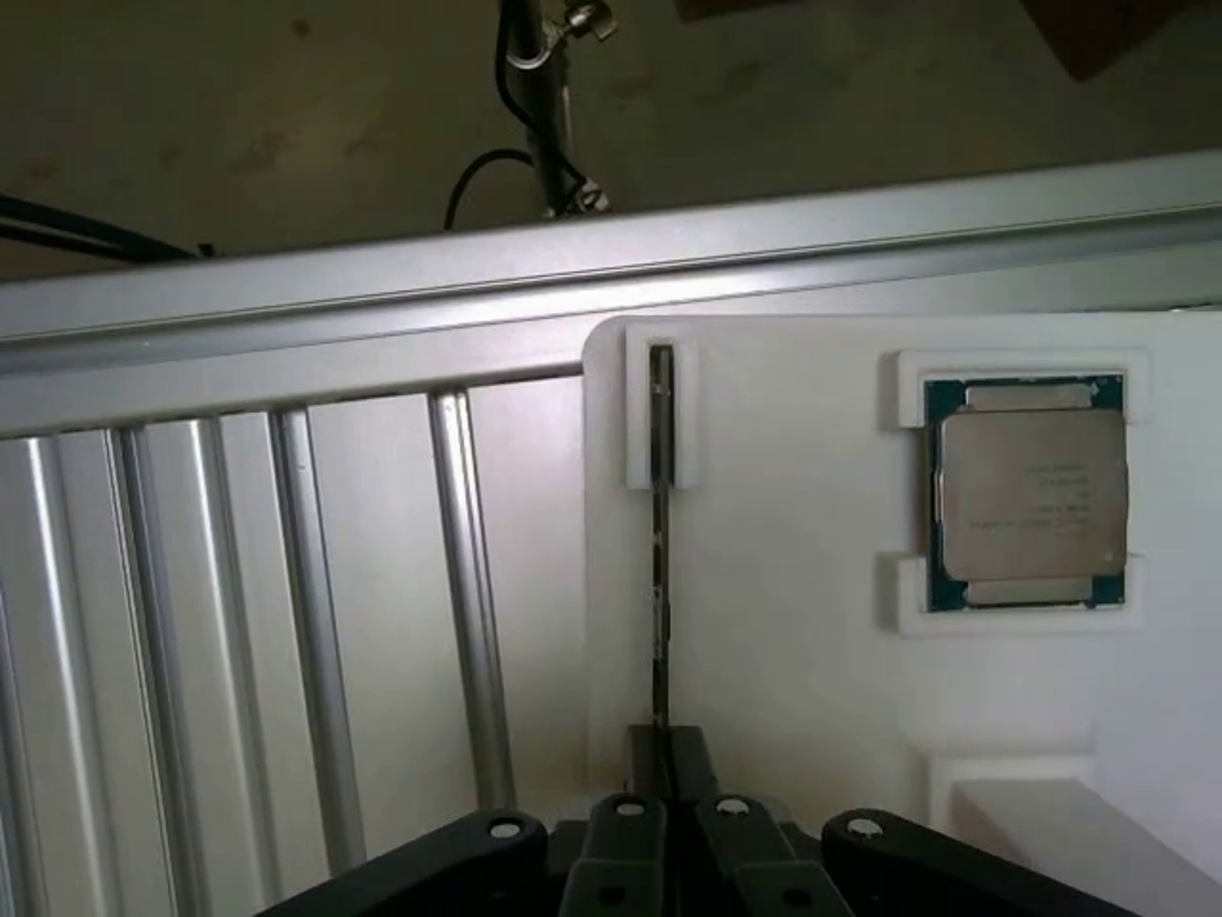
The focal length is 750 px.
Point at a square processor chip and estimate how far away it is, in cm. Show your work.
Location: (1028, 469)
Opposite edges: (1025, 378), (1030, 603)
Apparent size = sqrt((1030 - 1025)**2 + (603 - 378)**2) = 225 px
True size ~ 5.1 cm
Distance = focal length * true size / apparent size = 750 * 5.1 / 225 = 17.0 cm
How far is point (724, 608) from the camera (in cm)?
17.8
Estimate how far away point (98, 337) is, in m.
0.184
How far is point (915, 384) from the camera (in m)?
0.168
